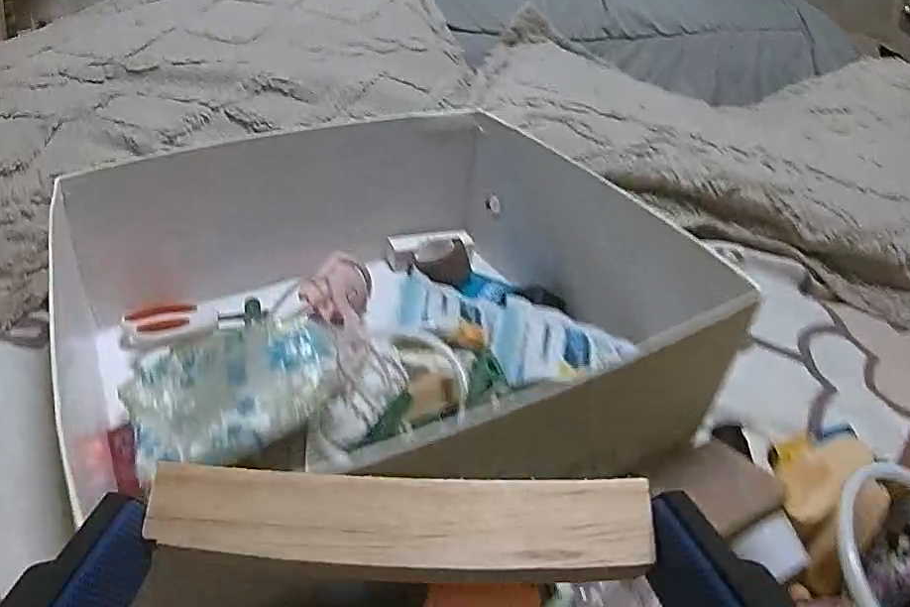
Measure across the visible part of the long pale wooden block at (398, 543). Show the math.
Actual span ~ 1.9 cm
Endpoints: (397, 580), (401, 478)
Apparent span = sqrt((401 - 397)**2 + (580 - 478)**2) = 102 px
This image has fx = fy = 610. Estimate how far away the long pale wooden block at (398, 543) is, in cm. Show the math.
Distance = focal length * actual span / apparent span = 610 * 1.9 / 102 = 11.4 cm
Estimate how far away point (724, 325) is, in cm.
24.6
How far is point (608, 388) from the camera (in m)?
0.217
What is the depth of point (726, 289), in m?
0.279
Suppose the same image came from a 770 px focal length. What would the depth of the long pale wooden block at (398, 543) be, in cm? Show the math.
Distance = focal length * actual span / apparent span = 770 * 1.9 / 102 = 14.3 cm
